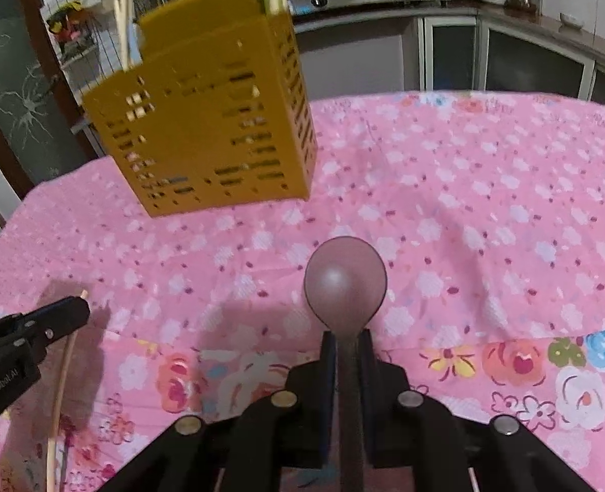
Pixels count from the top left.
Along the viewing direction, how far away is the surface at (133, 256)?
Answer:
230 millimetres
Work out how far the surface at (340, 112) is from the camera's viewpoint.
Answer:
300 millimetres
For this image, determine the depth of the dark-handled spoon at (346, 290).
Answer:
134 millimetres
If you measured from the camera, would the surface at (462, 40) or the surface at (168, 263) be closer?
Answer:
the surface at (168, 263)
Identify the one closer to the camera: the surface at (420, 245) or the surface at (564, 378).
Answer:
the surface at (564, 378)
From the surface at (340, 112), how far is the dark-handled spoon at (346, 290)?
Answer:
229 millimetres
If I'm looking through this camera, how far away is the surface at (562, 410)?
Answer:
89 millimetres
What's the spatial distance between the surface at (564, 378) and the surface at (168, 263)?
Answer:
251 millimetres
